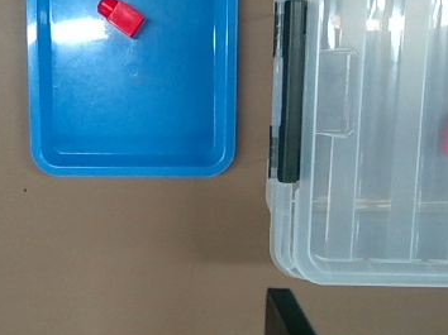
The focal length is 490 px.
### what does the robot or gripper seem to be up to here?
probably picking up or moving a small object

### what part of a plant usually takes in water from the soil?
the roots

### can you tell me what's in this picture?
a blue tray with a small red plastic piece in it sits on a brown surface next to a clear plastic case with a black strip along its side, and a dark gripper tip shows at the bottom edge.

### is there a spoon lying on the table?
no, there isn't one

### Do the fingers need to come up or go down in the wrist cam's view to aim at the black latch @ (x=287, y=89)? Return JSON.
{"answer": "up"}

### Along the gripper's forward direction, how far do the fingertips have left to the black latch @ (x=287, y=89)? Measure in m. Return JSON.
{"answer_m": 0.322}

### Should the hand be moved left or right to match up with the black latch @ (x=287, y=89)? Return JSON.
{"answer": "right"}

